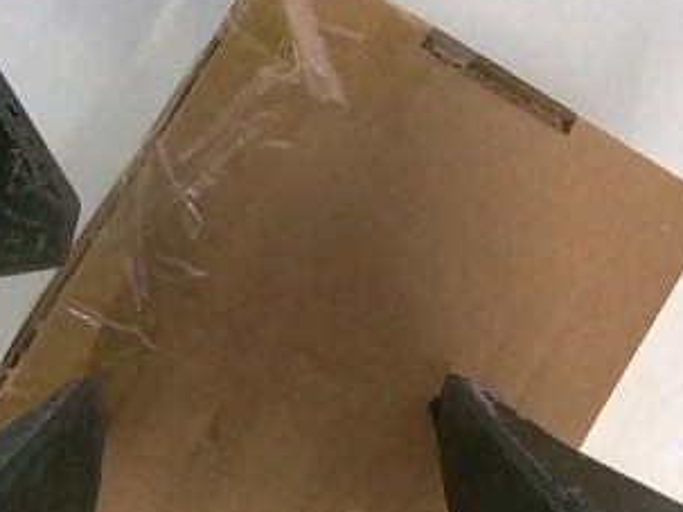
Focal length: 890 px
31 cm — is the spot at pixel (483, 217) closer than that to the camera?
yes
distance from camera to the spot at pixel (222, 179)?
15.3 cm or so.
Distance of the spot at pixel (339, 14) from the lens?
Maybe 15.8 cm.
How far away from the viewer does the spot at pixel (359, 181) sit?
Its depth is about 15.6 cm.
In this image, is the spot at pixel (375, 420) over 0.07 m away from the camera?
yes
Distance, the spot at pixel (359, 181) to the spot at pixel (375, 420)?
Around 4.2 cm.
